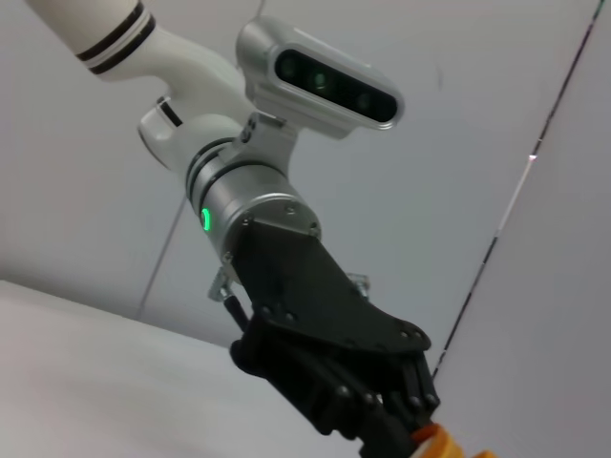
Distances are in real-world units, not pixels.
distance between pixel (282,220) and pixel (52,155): 48.7cm
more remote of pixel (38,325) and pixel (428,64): pixel (428,64)
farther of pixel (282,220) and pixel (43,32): pixel (43,32)
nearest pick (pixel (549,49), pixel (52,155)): pixel (52,155)
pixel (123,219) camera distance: 72.1cm
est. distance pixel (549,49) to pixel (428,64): 17.6cm
